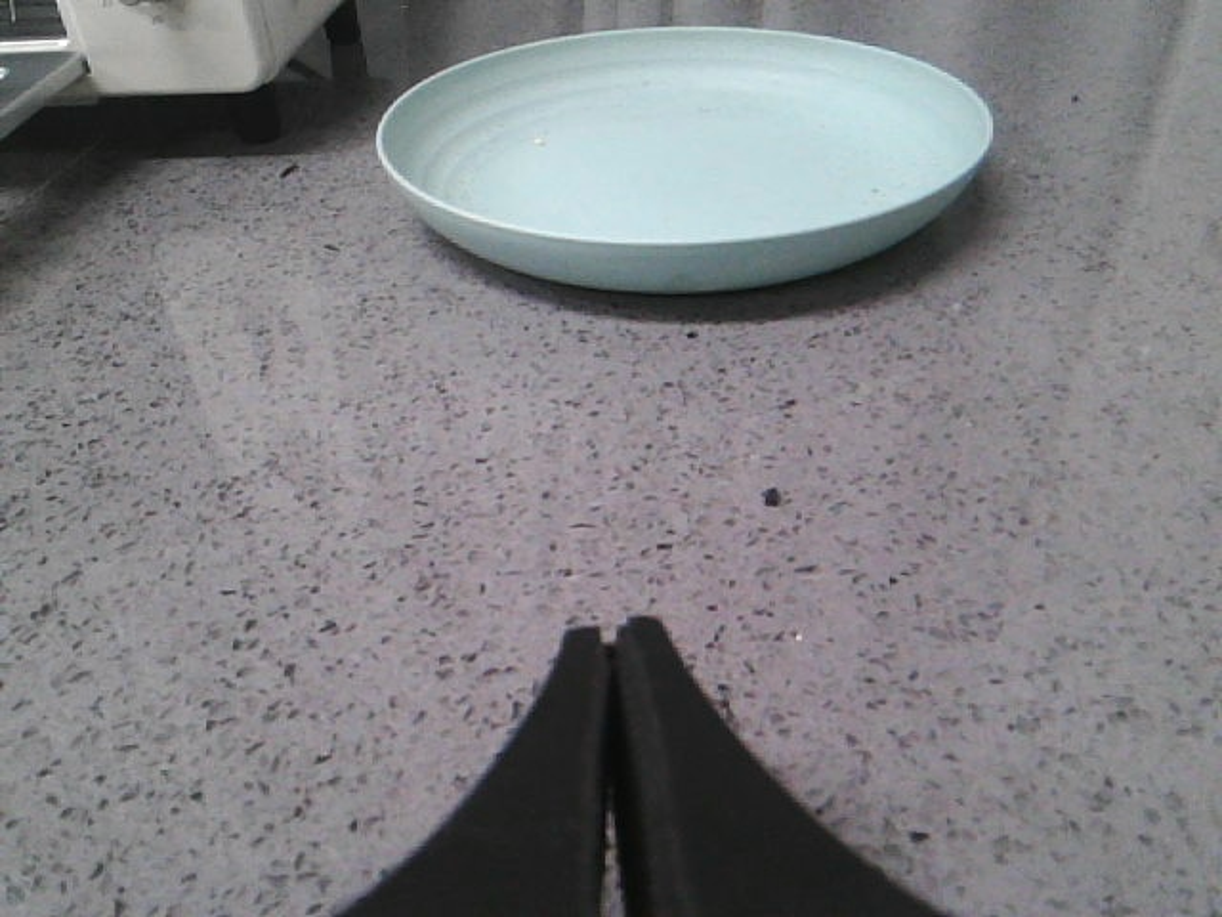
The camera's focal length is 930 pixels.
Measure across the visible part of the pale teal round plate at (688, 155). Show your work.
Real span ≈ 18.7 cm
Opposite edges: (380, 160), (986, 160)
Span in pixels = 986 - 380 = 606 px
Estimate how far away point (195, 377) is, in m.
0.248
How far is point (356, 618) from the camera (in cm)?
17.9
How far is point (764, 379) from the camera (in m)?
0.239
